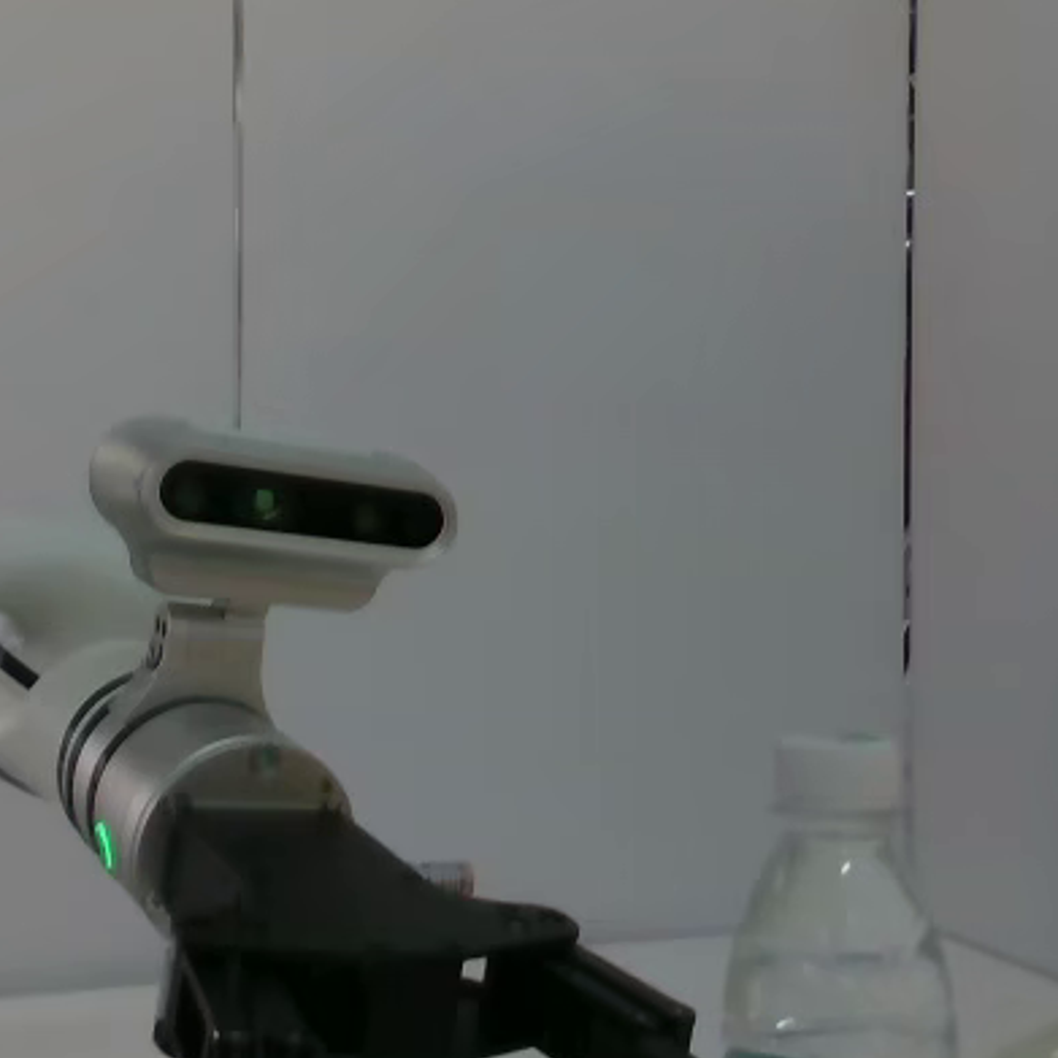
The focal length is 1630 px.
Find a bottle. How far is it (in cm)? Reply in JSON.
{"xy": [840, 1032], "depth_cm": 39.4}
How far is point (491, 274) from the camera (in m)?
0.889
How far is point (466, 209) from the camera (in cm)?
88.4
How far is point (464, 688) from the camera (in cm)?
88.8
